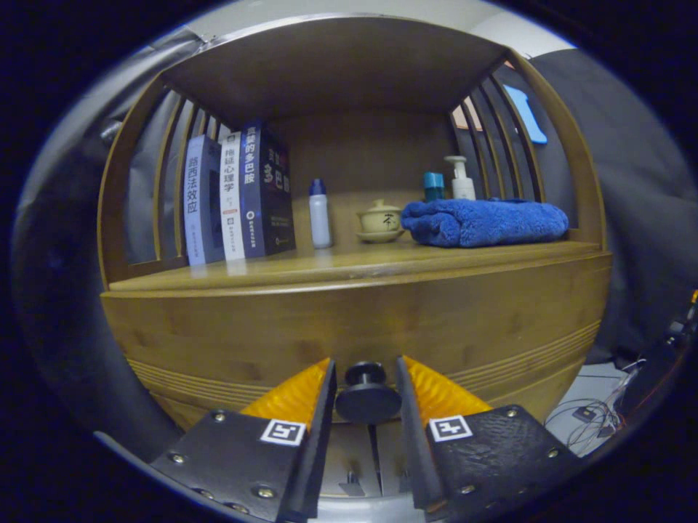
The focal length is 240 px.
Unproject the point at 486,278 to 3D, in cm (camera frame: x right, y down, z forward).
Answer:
(9.1, 1.2, 13.8)

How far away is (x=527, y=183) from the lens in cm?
28.9

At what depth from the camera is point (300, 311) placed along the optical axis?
14.1 cm

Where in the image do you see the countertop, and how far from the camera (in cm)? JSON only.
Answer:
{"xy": [360, 266], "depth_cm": 15.5}

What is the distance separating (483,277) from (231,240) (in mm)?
350

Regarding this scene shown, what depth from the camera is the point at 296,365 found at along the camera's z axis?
14.3cm

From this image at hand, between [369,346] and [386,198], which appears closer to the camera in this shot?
[369,346]

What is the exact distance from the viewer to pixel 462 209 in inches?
7.93

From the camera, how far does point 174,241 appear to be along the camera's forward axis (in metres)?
0.303

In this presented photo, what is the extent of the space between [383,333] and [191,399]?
0.629 ft

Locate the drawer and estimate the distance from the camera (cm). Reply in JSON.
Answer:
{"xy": [360, 330], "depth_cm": 14.1}

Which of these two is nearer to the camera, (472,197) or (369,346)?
(369,346)

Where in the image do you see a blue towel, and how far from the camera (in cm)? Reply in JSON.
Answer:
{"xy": [485, 222], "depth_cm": 19.3}

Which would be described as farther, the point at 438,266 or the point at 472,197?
the point at 472,197

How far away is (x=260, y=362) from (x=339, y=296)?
0.079 meters

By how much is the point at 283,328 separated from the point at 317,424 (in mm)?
77

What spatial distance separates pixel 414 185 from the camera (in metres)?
0.498

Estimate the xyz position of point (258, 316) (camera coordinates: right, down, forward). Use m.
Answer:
(-0.059, 0.040, 0.142)

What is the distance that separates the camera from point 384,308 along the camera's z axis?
140 millimetres

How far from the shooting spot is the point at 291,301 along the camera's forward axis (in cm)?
14.1
